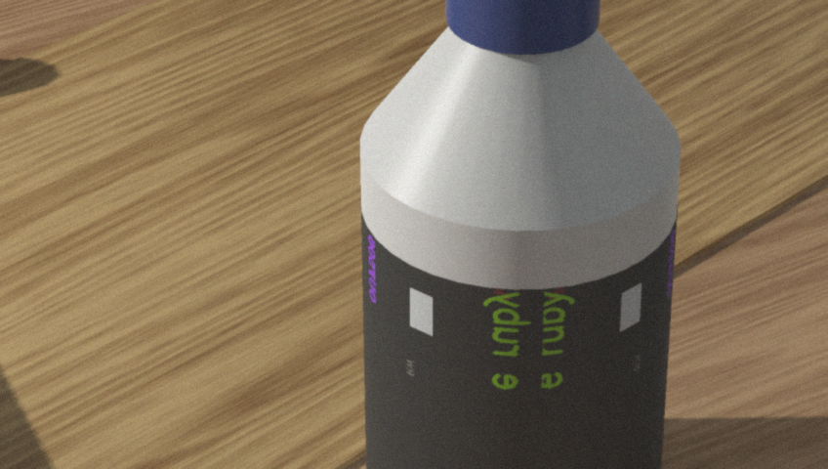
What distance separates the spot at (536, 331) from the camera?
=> 489 mm
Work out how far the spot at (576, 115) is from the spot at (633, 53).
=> 250 mm
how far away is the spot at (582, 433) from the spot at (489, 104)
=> 73 mm
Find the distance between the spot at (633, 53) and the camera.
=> 725 mm
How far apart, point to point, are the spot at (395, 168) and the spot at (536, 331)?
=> 42 mm
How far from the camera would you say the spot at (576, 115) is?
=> 479 mm
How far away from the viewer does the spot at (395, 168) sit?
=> 488 mm
